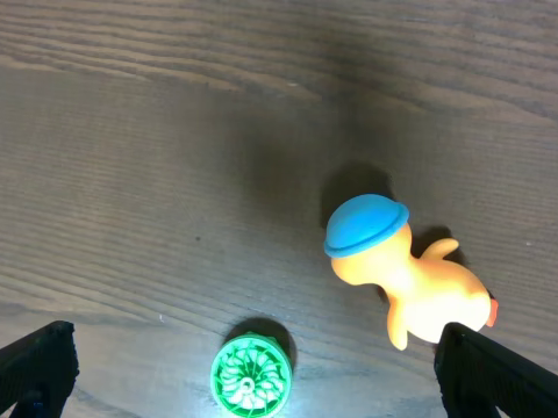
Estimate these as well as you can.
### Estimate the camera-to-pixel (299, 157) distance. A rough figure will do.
277 millimeters

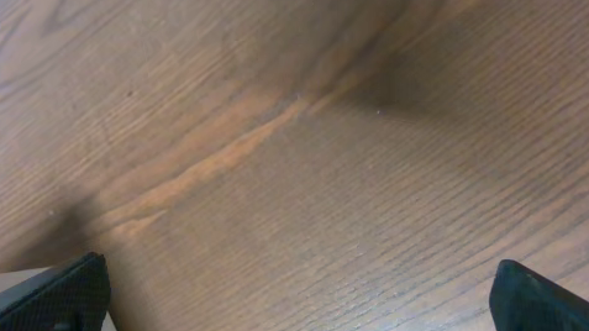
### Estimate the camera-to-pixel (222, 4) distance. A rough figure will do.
330 millimeters

